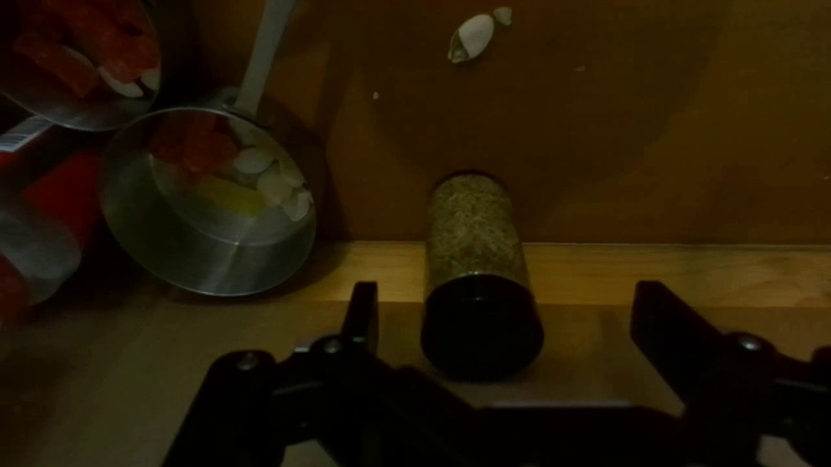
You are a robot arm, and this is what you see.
Can you tell whether the black lid is broader than 90 mm? -> no
